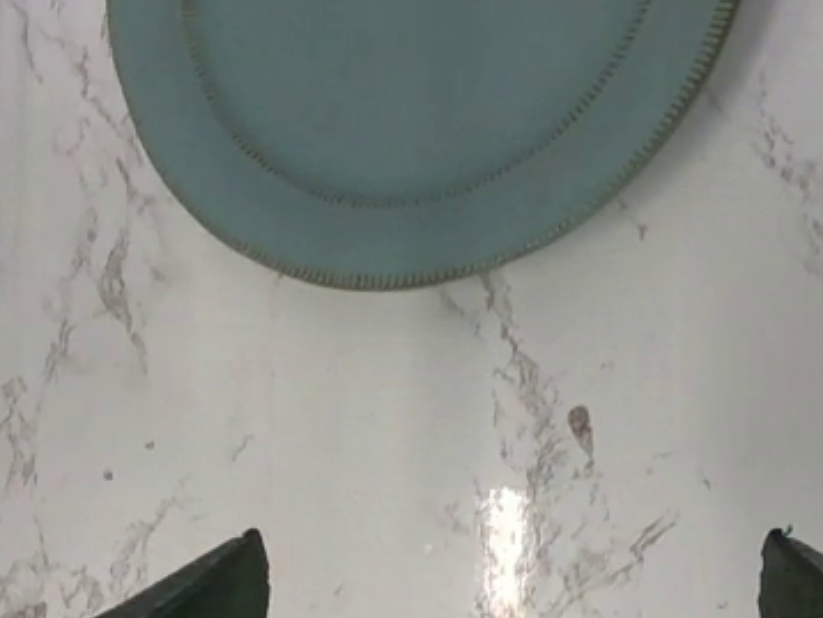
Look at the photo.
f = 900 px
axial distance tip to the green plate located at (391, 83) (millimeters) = 190
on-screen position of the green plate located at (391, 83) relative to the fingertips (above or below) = above
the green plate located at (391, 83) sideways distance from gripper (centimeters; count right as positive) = -3.8
